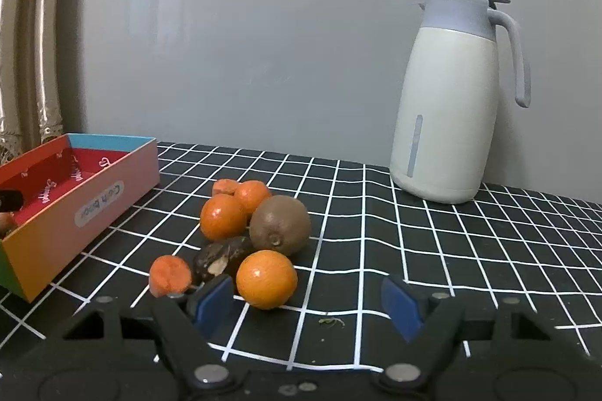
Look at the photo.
If you listed the objects in the order a Hebrew reader scans a line, which comes first, the kiwi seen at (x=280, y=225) or the white thermos jug? the white thermos jug
From this camera angle, which side of the white thermos jug should you avoid searching to find the kiwi: left or right? right
Switching sharp focus from the white thermos jug to the tangerine seen at (x=266, y=278), should the focus distance move farther or nearer? nearer
